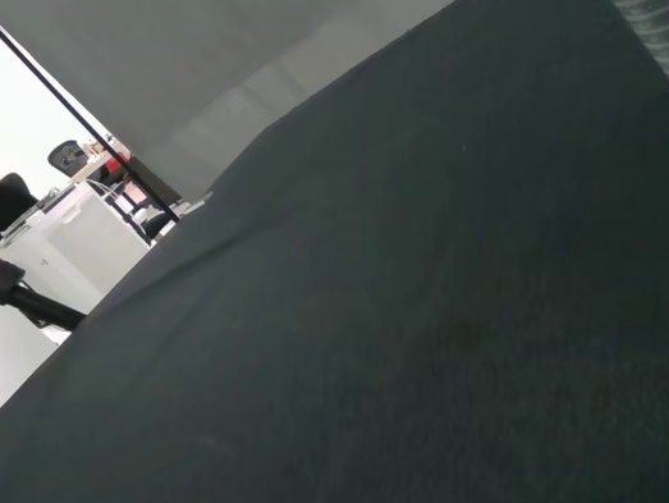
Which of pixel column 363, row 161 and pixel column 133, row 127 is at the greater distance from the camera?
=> Pixel column 133, row 127
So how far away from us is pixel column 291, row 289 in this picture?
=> 37 centimeters
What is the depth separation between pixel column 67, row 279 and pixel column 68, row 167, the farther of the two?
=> 383 centimeters
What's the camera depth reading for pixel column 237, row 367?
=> 34 centimeters
